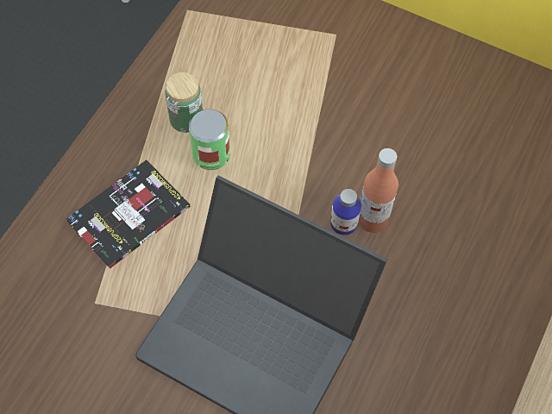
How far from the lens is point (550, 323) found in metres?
1.567

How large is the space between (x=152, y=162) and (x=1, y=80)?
134.8 centimetres

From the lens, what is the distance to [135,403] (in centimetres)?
151.5

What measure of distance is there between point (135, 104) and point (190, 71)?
136mm

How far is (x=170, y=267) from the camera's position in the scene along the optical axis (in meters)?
1.632

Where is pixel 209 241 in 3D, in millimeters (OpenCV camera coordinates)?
(-120, 61, 1590)

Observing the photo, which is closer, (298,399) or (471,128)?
(298,399)

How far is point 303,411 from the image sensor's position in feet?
4.917

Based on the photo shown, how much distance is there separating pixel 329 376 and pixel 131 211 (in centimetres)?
48.4

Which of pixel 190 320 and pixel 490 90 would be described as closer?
pixel 190 320

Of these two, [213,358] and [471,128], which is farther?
[471,128]

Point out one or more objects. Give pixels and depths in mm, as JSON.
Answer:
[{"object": "bottle", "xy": [379, 193], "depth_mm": 1544}, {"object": "jar", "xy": [182, 99], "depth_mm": 1666}]

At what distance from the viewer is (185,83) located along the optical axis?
1679 mm

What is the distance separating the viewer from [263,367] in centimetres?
153.3

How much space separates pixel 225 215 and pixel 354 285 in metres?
0.253

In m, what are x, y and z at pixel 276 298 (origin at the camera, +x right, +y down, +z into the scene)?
(0.001, 0.165, 1.590)

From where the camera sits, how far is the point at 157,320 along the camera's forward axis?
157.4 cm

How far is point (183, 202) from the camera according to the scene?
168.3 cm
